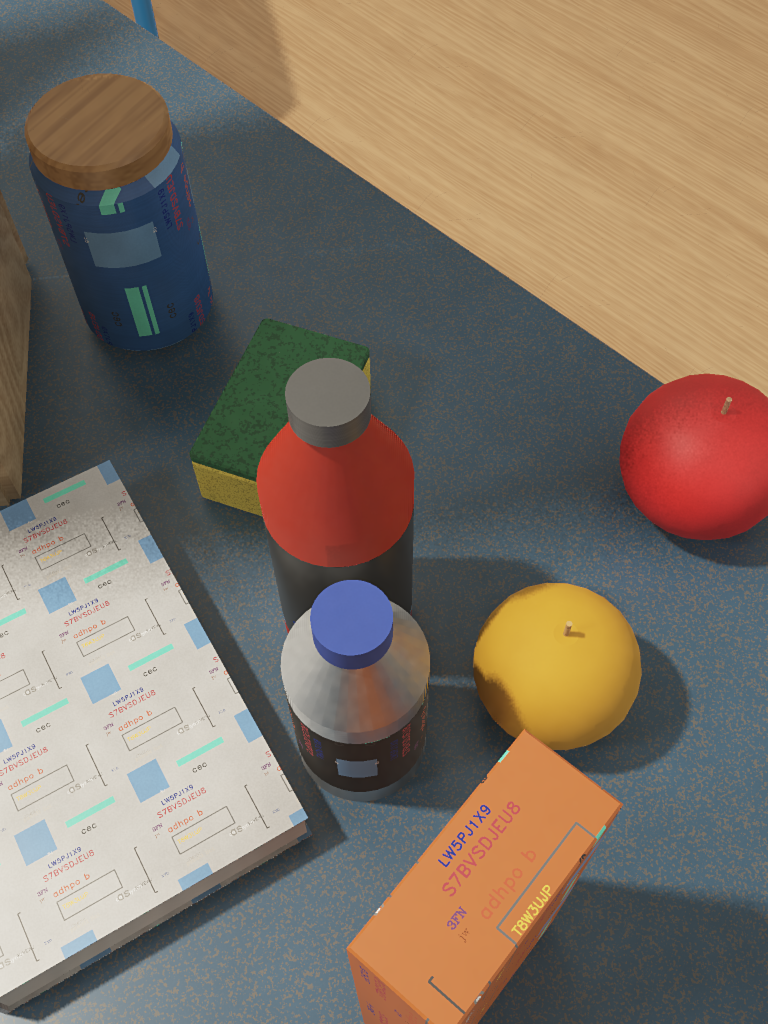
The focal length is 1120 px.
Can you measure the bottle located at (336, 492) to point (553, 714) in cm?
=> 13.8
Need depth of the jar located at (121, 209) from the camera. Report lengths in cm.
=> 53.8
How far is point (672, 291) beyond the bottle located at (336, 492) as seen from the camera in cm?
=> 140.8
